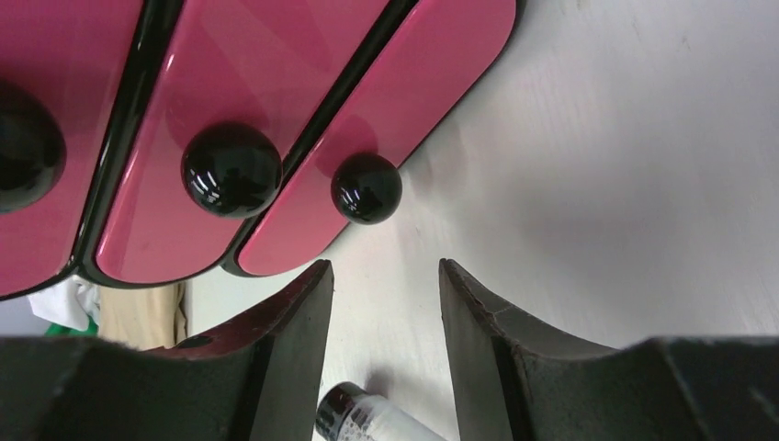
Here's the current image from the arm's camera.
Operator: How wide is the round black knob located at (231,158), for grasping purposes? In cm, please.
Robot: 2.9 centimeters.
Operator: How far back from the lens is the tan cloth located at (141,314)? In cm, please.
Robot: 39.4 centimeters.
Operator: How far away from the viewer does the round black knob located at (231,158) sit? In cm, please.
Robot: 12.0 centimeters.
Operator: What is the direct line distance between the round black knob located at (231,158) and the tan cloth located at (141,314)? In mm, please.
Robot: 356 millimeters.
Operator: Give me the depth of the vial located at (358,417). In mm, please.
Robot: 183 millimeters.
